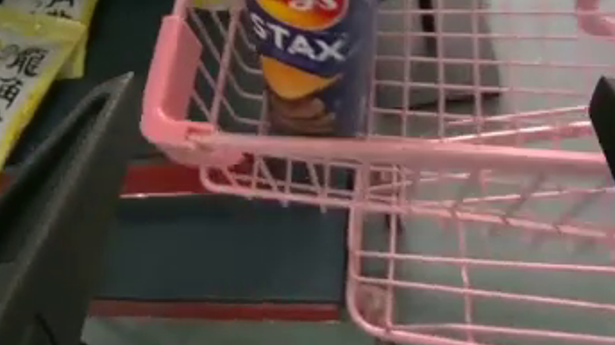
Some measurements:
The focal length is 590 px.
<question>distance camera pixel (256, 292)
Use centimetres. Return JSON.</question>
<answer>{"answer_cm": 89.6}</answer>
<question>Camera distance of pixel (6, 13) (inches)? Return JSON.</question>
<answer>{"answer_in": 25.8}</answer>
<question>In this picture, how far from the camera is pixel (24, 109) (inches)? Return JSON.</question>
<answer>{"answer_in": 22.9}</answer>
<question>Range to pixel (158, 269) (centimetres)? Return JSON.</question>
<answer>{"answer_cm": 95.1}</answer>
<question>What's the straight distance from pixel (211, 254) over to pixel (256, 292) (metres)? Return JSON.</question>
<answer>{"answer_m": 0.096}</answer>
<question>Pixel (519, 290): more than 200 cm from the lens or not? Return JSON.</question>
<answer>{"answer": false}</answer>
